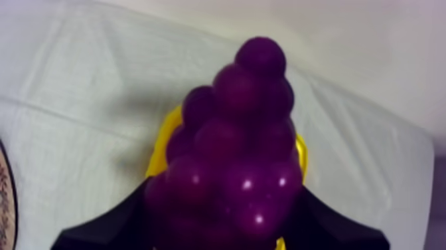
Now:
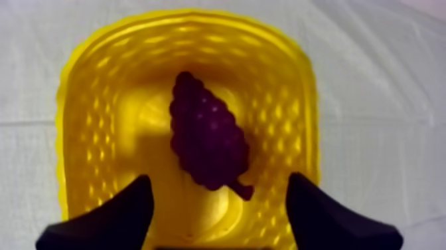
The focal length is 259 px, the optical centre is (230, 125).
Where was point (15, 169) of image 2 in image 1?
[71, 160]
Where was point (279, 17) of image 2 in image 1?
[294, 109]
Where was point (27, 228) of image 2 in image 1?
[66, 207]
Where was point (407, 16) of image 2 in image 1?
[390, 121]
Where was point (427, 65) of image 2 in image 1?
[395, 162]
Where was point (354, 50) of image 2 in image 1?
[340, 143]
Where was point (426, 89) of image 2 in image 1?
[389, 180]
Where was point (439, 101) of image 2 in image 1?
[398, 190]
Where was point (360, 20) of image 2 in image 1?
[351, 120]
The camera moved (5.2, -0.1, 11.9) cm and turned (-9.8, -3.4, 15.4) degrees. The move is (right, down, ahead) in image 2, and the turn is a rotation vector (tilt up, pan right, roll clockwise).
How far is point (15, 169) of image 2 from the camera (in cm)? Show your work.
Same point in image 1: (71, 160)
Lens distortion: too large to triangulate
Estimated depth ≈ 21.4 cm
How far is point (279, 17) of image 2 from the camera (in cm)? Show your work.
Same point in image 1: (294, 109)
Lens distortion: too large to triangulate
Estimated depth ≈ 28.4 cm
